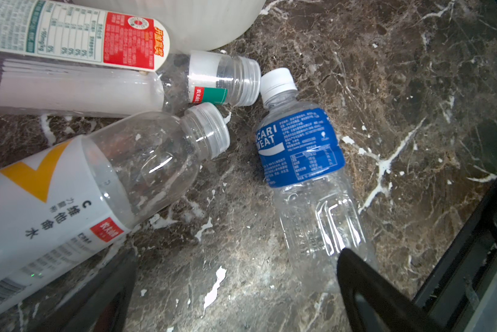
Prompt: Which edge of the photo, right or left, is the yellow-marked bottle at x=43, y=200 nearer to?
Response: Left.

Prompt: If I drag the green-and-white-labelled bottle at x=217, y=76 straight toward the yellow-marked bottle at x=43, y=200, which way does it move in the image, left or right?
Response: Left.

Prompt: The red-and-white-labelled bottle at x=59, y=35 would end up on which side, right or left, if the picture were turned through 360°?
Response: Left.

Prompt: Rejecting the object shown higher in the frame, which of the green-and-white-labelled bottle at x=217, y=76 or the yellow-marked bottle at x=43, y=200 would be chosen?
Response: The yellow-marked bottle.

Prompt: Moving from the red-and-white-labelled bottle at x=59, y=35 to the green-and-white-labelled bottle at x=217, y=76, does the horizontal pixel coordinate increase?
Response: Yes.

